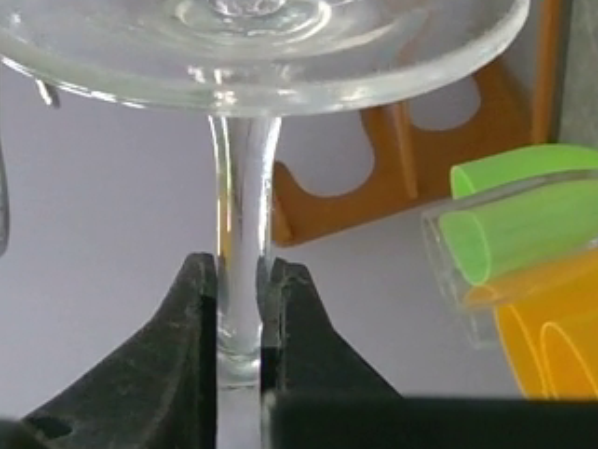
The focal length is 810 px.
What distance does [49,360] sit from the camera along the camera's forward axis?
3.054 feet

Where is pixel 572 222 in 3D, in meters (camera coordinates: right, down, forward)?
(0.159, -0.002, 0.472)

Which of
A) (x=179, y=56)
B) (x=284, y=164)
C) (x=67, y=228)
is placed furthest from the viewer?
(x=67, y=228)

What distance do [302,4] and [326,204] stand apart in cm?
73.3

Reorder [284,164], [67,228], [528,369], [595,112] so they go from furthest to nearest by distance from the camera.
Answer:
[67,228], [284,164], [595,112], [528,369]

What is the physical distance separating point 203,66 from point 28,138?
968 millimetres

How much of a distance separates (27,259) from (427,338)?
0.47 m

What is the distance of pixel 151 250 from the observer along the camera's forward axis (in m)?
0.95

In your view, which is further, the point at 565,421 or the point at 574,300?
the point at 574,300

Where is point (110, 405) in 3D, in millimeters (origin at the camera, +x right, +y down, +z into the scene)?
(-19, 18, 84)

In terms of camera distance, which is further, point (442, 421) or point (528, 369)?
point (528, 369)

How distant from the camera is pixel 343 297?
0.91 m

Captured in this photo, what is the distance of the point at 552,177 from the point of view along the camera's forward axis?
1.565 feet

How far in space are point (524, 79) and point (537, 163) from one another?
1.185ft

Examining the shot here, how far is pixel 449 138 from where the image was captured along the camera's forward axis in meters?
0.84

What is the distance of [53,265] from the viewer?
955 mm

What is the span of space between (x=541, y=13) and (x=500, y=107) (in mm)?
179

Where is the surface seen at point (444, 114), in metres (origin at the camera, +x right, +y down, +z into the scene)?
(0.158, -0.121, 0.880)

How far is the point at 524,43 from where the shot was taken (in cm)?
78.3

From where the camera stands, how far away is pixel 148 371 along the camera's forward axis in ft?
0.30

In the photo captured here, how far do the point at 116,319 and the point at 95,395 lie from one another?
0.87 m

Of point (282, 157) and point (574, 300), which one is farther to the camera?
point (282, 157)

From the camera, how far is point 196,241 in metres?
0.95
